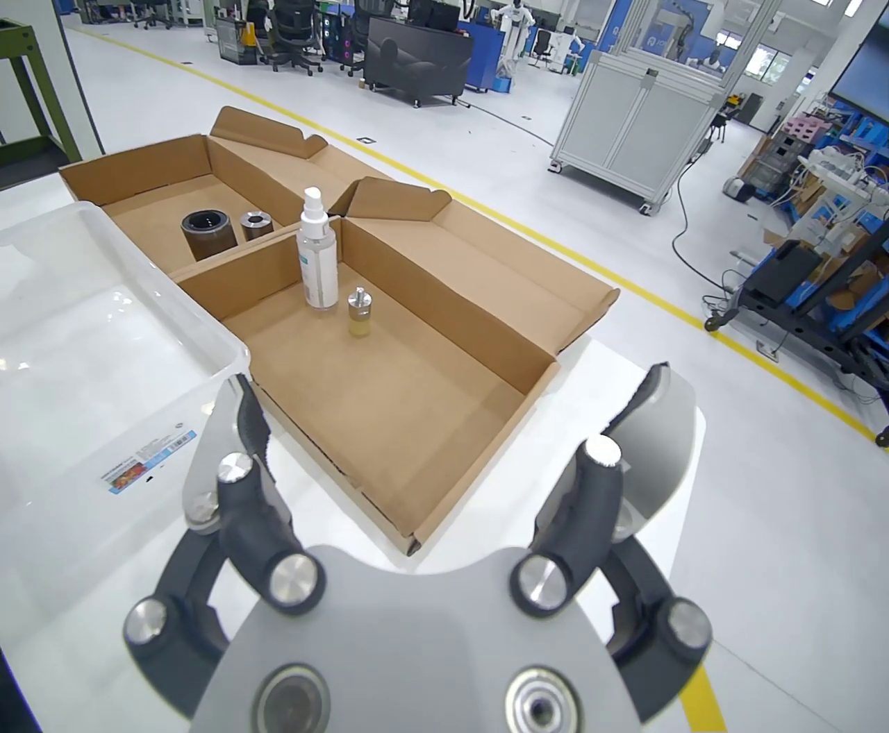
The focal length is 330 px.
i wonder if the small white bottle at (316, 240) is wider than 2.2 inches nope
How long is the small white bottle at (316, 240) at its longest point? 14.1 centimetres
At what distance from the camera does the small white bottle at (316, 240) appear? 34.0 centimetres
